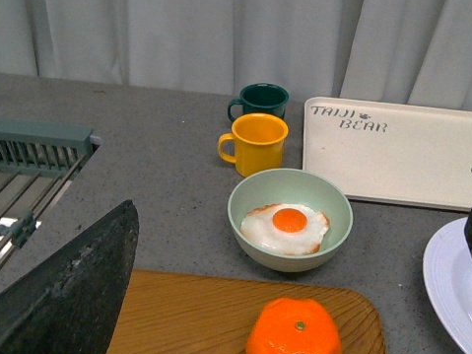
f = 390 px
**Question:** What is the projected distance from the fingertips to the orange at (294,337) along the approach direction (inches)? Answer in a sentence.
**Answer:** Along where the gripper points, the separation between its tips and the orange at (294,337) is 4.0in.

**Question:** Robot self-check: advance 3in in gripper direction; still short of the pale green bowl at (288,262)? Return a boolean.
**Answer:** true

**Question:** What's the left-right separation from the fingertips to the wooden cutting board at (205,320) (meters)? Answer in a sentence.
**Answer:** The left/right gap between the gripper fingers and the wooden cutting board at (205,320) measures 0.062m to the left.

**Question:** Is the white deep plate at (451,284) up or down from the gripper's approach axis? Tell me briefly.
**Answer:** It's down.

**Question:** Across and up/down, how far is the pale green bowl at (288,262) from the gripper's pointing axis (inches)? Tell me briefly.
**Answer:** Go 0.6in to the right and 8.6in down.

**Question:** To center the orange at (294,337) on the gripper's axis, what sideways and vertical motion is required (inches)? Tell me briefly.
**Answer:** It's 0.5in to the right and 8.1in down.

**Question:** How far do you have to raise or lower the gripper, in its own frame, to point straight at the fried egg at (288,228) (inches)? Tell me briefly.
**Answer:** It's 9.3in down in the gripper's frame.

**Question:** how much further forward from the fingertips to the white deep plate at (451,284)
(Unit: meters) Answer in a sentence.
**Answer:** Measured along the approach axis, the fingertips are short of the white deep plate at (451,284) by 0.187m.

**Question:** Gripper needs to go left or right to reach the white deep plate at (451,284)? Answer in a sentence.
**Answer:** Compared with the jaws, the white deep plate at (451,284) is off to the right.

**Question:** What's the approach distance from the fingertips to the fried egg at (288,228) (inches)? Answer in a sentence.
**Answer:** In the pointing direction, the distance still to close between the jaws and the fried egg at (288,228) is 10.1in.

